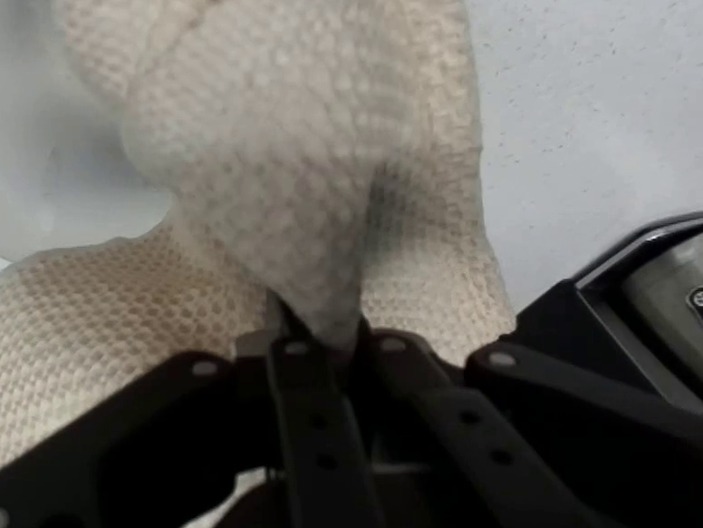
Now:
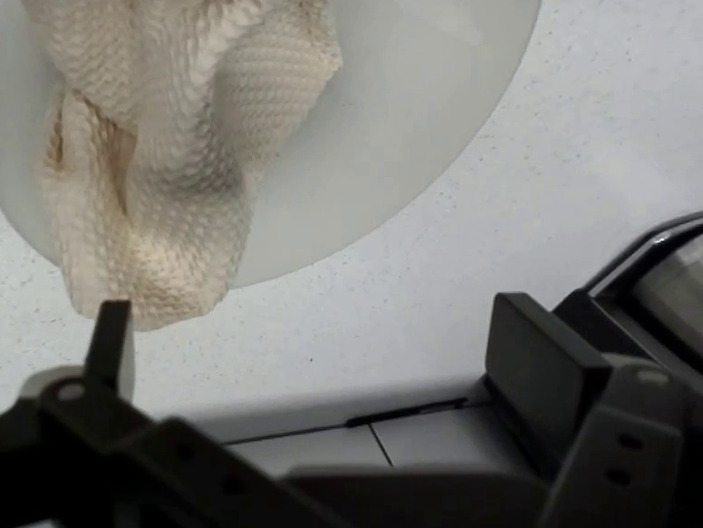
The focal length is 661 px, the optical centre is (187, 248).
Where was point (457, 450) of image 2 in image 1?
hidden
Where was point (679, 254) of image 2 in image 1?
[673, 253]
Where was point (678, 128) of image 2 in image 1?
[672, 125]
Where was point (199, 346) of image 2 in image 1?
hidden
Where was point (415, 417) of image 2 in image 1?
hidden
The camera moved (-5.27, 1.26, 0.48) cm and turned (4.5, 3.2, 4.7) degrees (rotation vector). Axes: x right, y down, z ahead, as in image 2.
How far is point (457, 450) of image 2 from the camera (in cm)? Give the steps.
In image 1: hidden, so can't triangulate
Depth ≈ 74.1 cm
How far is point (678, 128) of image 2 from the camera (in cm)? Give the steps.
In image 1: (672, 125)
Lens distortion: small
Corrected for the turn = (672, 125) rotated by (-4.5, -3.2, -4.7) degrees = (603, 146)
Shift in x = 603 - 678 = -75 px
Pixels from centre = 603 - 187 = 416 px
Depth = (focal length · move right - pixels from centre · move ahead) / shift = (661 · (-5.27) - 416 · 0.48) / (-75) = (-3483.47 - 199.68) / (-75) = -3683.15 / (-75) = 49.1 cm
